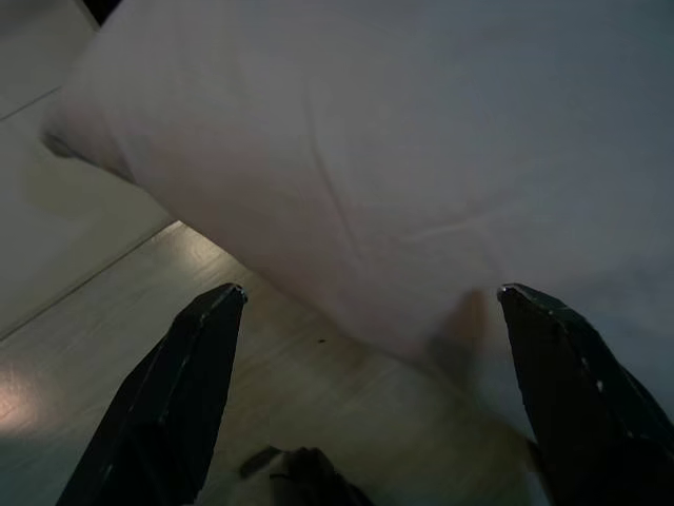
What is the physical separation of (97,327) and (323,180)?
667 mm

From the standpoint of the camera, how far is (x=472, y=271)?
12.6 centimetres

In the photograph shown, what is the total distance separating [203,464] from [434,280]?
3.14 inches

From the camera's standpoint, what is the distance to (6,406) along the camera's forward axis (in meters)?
0.630

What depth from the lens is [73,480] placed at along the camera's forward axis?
0.198ft

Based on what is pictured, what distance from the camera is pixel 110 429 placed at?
6.5cm

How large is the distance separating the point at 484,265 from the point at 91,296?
0.742 m

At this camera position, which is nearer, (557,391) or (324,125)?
(557,391)

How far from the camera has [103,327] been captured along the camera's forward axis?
0.675m

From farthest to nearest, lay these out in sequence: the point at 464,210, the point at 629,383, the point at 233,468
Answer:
the point at 233,468, the point at 464,210, the point at 629,383

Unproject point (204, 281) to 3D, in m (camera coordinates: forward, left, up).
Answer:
(0.695, 0.224, -0.047)

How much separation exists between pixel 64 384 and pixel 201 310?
0.697 meters

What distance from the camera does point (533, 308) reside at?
0.093 meters

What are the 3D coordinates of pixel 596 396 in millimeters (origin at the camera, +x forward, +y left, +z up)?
(71, -42, -24)

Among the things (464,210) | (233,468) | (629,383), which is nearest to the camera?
(629,383)

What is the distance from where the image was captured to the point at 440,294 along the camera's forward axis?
12.9 cm

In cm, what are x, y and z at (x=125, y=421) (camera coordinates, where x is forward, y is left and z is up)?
(6.5, 3.3, -2.6)

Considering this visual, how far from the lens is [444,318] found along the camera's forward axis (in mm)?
129

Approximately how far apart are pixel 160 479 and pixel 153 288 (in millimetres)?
692

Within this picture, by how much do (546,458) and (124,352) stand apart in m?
0.687

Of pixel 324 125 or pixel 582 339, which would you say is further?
pixel 324 125

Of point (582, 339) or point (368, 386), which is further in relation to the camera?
point (368, 386)

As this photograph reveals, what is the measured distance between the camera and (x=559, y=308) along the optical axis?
0.088 meters
